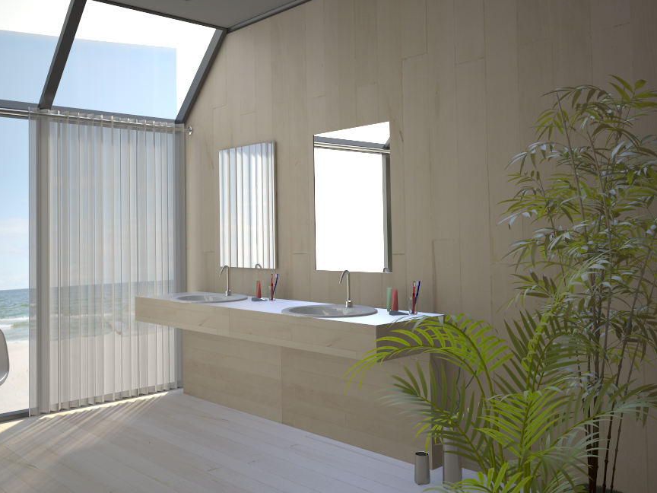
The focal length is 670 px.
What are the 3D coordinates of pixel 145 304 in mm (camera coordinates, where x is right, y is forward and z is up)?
(-1311, 4852, -415)

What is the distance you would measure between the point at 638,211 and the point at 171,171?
11.6 ft

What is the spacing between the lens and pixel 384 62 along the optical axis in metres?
3.83

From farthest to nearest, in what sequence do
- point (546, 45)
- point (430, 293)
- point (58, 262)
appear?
point (58, 262)
point (430, 293)
point (546, 45)

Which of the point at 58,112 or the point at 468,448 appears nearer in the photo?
the point at 468,448

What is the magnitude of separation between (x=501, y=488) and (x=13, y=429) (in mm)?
3444

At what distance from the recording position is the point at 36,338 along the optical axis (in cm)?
455

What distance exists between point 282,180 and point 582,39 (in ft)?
7.15

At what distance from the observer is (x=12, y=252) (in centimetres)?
1384

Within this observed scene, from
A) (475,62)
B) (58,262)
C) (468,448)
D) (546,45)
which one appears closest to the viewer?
(468,448)

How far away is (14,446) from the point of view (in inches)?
157

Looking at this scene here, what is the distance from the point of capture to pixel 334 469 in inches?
139

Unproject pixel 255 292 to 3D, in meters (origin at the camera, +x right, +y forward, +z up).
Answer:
(-0.49, 4.53, -0.31)

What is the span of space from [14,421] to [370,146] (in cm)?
297

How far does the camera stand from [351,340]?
333 centimetres

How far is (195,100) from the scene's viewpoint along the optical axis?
17.3 feet

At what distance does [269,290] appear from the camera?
447 centimetres

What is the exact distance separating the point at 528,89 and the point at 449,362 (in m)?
1.44

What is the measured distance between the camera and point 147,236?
515cm

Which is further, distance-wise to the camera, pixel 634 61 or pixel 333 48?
pixel 333 48

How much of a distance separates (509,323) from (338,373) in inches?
44.4

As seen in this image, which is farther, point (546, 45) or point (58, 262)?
point (58, 262)

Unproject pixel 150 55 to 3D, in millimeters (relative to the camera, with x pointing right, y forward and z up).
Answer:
(-4015, 14990, 4323)
